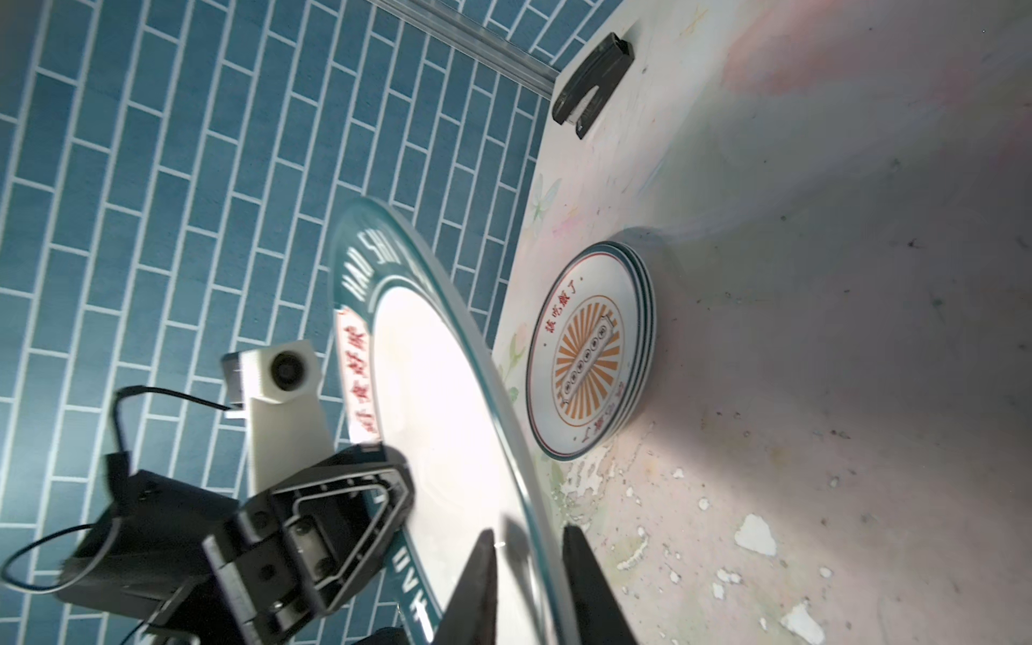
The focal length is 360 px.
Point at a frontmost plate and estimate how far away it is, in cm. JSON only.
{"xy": [586, 343], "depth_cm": 33.3}
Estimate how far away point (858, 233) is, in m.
0.172
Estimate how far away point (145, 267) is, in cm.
49.2
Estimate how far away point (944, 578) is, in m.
0.128
